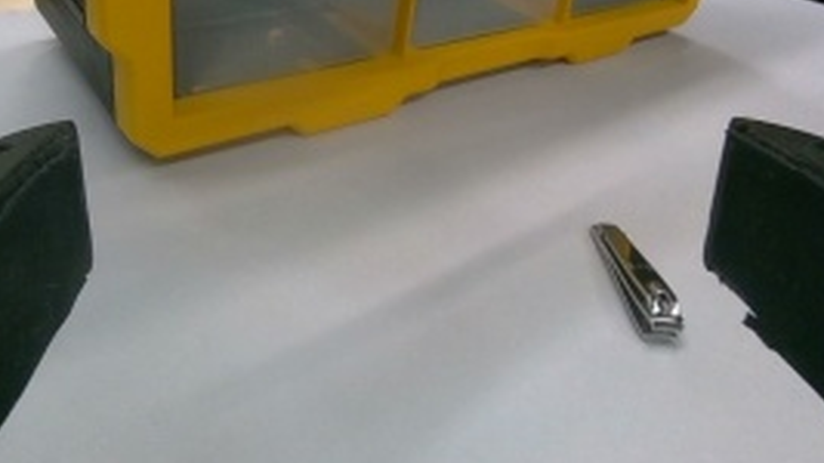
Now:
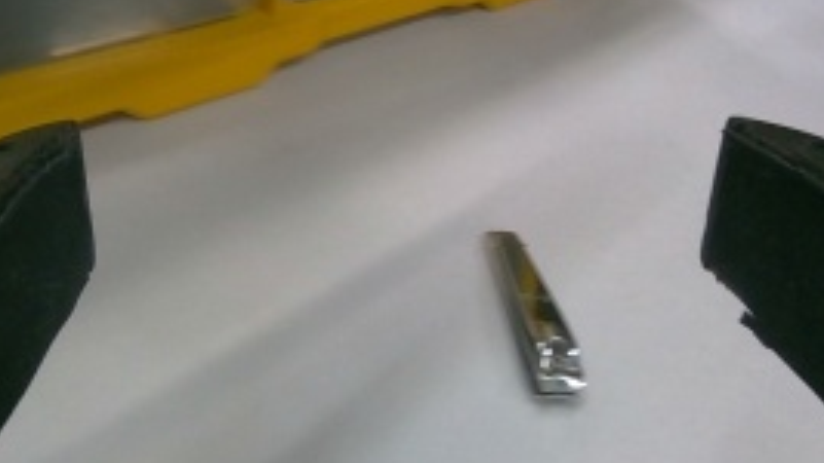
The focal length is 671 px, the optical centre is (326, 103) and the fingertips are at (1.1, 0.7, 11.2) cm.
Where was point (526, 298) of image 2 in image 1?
[631, 267]
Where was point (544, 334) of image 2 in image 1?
[650, 289]
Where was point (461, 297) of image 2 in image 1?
[574, 271]
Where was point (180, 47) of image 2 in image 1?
[332, 79]
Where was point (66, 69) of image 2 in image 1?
[252, 90]
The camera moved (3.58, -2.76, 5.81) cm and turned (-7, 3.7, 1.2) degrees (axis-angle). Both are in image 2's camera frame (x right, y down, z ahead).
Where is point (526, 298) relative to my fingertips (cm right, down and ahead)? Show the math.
In image 1: (631, 267)
Lens distortion: small
Without the rotation = (631, 267) rotated by (7, -3.7, -1.2) degrees = (577, 173)
Parallax in y = 173 - 298 = -125 px
Pixels from centre = 173 - 103 = 70 px
Depth = (focal length * move down - pixels from centre * move ahead) / parallax = (671 * (-2.76) - 70 * 5.81) / (-125) = (-1851.96 - 406.7) / (-125) = -2258.66 / (-125) = 18.1 cm
Right of the camera = (x - centre x) * depth / focal length = (526 - 326) * 18.1 / 671 = 5.4 cm
Down from the camera = (y - centre y) * depth / focal length = (298 - 103) * 18.1 / 671 = 5.3 cm
From the fingertips = (right, down, depth) - fingertips = (5.4, 5.3, 18.1) - (1.1, 0.7, 11.2) = (4.3, 4.6, 6.9) cm
Would the fingertips close on that exact spot? no
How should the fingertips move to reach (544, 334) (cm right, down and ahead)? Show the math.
In image 1: (650, 289)
Lens distortion: small
Without the rotation = (650, 289) rotated by (7, -3.7, -1.2) degrees = (594, 193)
Parallax in y = 193 - 334 = -141 px
Pixels from centre = 193 - 103 = 90 px
Depth = (focal length * move down - pixels from centre * move ahead) / parallax = (671 * (-2.76) - 90 * 5.81) / (-141) = (-1851.96 - 522.9) / (-141) = -2374.86 / (-141) = 16.8 cm
Right of the camera = (x - centre x) * depth / focal length = (544 - 326) * 16.8 / 671 = 5.5 cm
Down from the camera = (y - centre y) * depth / focal length = (334 - 103) * 16.8 / 671 = 5.8 cm
From the fingertips = (right, down, depth) - fingertips = (5.5, 5.8, 16.8) - (1.1, 0.7, 11.2) = (4.4, 5.1, 5.6) cm
Would the fingertips close on that exact spot? no
